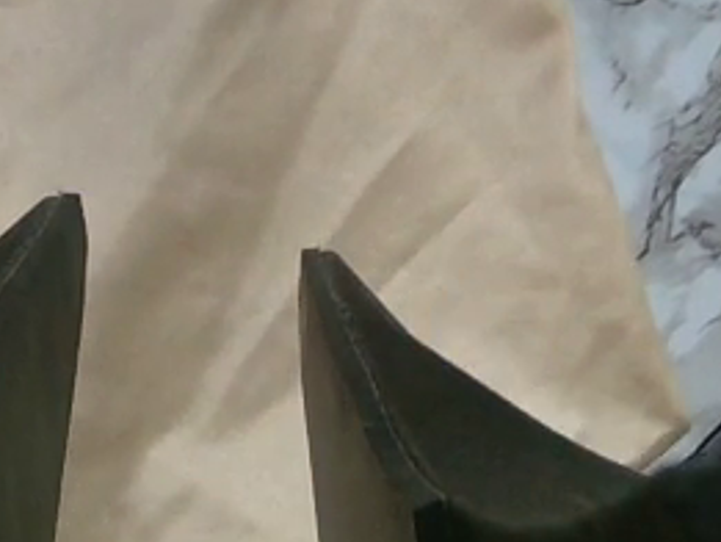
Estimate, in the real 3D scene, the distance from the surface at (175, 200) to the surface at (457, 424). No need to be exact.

16 cm

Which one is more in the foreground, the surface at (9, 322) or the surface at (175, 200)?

The surface at (9, 322)

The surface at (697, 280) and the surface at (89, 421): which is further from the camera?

The surface at (697, 280)

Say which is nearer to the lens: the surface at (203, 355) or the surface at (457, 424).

The surface at (457, 424)

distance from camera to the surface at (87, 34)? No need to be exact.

21 cm

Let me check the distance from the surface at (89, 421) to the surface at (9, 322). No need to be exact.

14 cm

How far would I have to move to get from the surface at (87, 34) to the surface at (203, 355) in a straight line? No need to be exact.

8 cm

